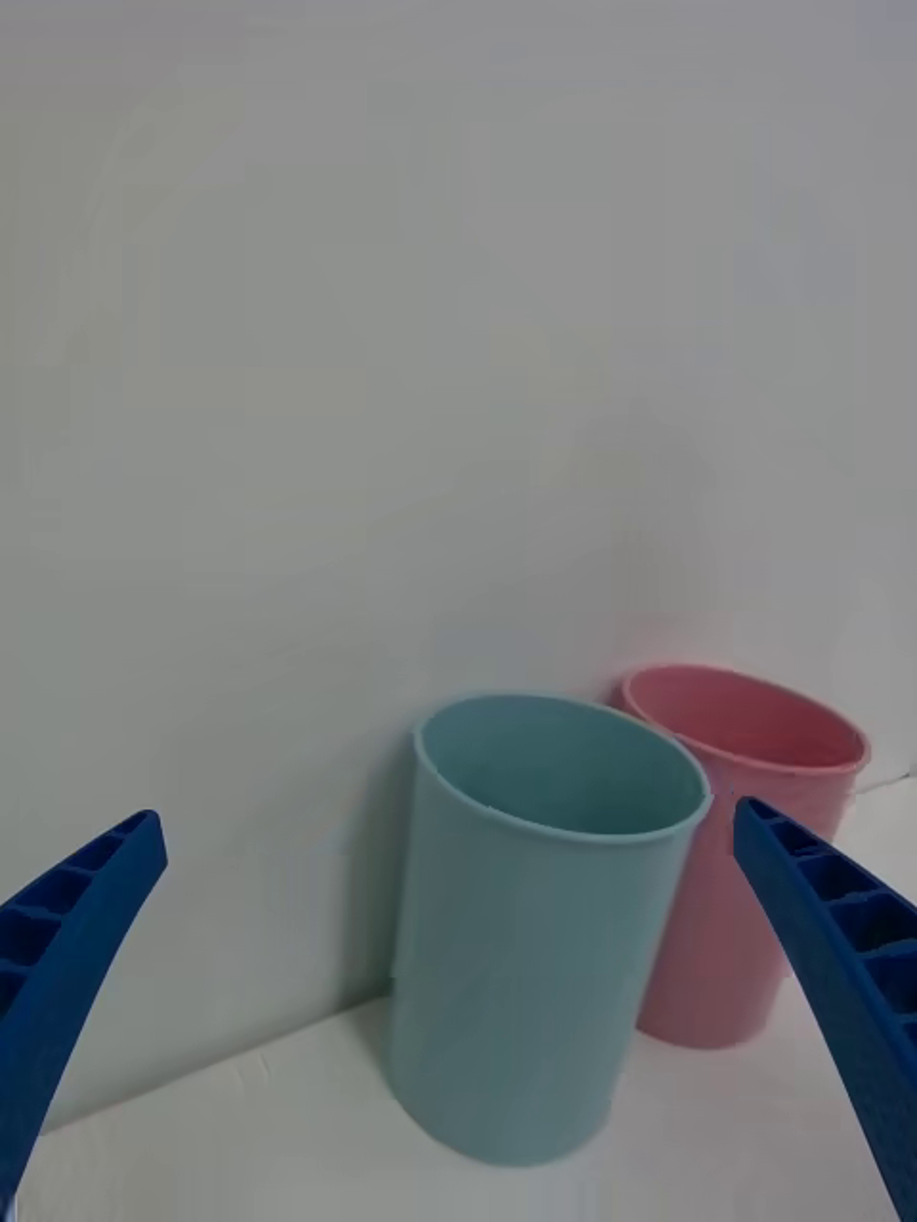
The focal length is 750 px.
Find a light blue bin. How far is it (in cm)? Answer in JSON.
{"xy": [537, 936], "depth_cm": 36.7}
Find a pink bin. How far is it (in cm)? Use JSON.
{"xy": [767, 736], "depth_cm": 58.4}
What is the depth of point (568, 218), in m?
0.417
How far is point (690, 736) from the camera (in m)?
0.602
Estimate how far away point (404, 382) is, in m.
0.389
